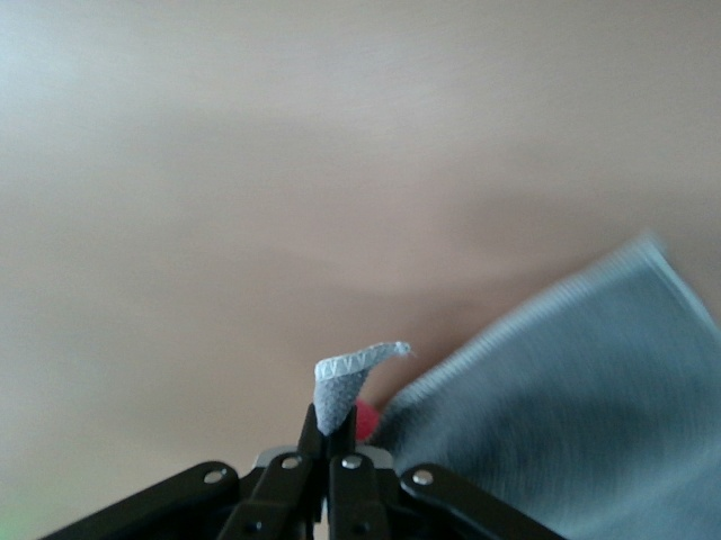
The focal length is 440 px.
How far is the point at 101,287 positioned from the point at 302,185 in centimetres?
20.2

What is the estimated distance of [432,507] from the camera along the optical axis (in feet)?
0.329

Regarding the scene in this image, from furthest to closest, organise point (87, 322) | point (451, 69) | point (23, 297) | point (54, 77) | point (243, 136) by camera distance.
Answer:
point (23, 297) > point (87, 322) > point (54, 77) > point (243, 136) > point (451, 69)

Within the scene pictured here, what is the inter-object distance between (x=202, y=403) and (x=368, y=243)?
191mm

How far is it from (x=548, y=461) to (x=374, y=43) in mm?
229

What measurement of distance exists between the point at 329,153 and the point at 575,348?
0.162 m

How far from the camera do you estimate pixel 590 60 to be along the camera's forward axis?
0.189 m

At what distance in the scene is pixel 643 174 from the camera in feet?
0.630

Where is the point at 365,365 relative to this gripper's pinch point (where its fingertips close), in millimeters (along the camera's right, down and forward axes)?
(11, -30, -27)

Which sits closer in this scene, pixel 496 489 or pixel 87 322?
pixel 496 489

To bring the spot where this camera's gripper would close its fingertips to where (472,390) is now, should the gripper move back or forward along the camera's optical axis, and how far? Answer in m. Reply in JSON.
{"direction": "forward", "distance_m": 0.058}

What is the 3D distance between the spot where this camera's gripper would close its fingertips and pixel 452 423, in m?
0.083

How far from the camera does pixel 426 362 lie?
0.252 meters

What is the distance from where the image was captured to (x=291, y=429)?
0.997ft

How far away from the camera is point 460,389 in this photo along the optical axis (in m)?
0.224

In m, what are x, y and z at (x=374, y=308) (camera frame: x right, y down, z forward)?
(0.007, 0.022, 0.257)

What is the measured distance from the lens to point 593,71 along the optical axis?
0.622 ft

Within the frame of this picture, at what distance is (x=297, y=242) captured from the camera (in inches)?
10.45

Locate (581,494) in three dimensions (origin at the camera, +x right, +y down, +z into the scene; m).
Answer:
(0.109, 0.112, 0.216)

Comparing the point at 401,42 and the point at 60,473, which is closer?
the point at 401,42

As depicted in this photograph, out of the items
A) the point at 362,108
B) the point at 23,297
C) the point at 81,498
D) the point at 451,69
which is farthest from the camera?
the point at 81,498

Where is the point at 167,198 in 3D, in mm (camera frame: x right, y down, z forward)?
(-133, -50, 295)

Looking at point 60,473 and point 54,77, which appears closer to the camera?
point 54,77

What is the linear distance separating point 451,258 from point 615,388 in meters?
0.100

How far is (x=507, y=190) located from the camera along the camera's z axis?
21.5cm

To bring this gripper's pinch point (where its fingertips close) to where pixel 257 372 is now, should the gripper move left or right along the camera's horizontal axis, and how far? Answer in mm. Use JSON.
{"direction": "left", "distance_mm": 63}

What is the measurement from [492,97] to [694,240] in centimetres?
11.0
